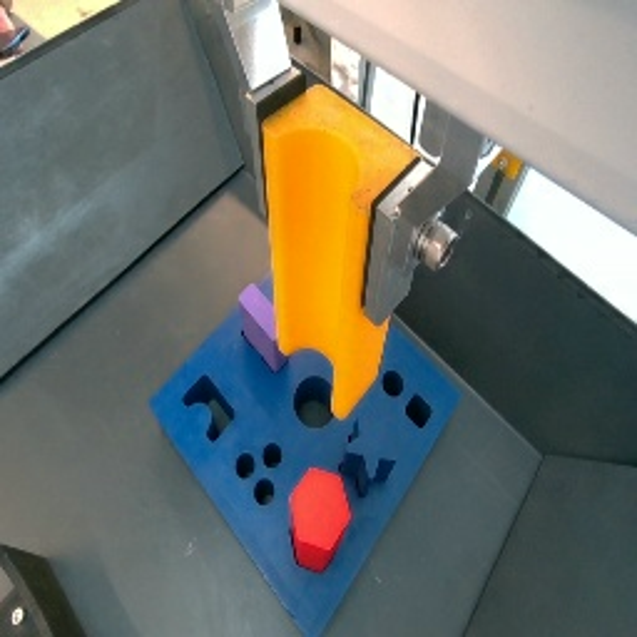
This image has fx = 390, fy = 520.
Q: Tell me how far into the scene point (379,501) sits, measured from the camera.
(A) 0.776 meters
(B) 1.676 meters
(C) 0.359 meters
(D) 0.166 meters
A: (C) 0.359 meters
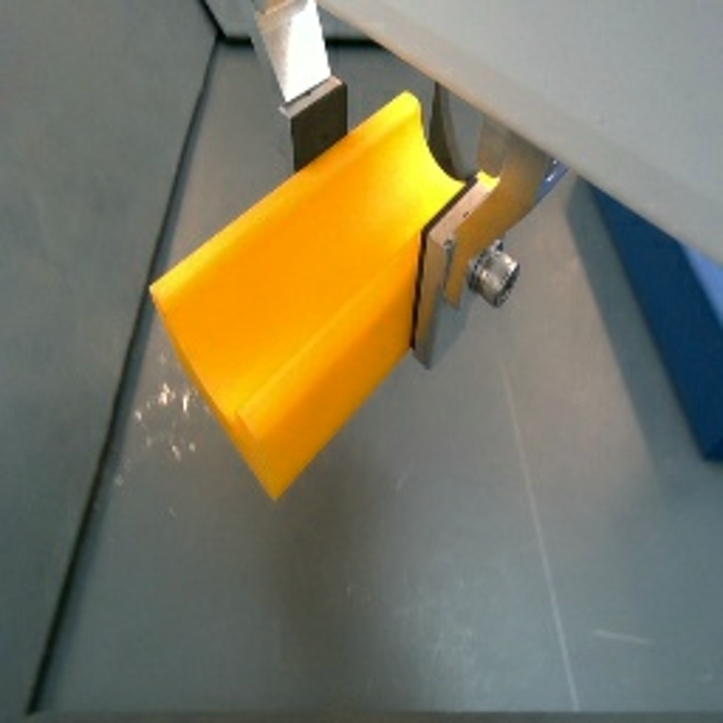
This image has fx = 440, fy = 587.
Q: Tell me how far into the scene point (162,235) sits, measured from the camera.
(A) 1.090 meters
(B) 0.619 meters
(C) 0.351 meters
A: (C) 0.351 meters
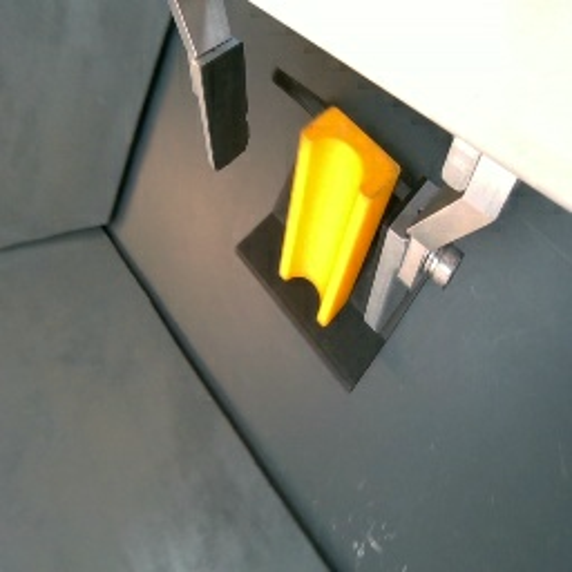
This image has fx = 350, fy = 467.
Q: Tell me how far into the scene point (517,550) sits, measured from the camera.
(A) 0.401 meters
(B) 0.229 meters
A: (B) 0.229 meters
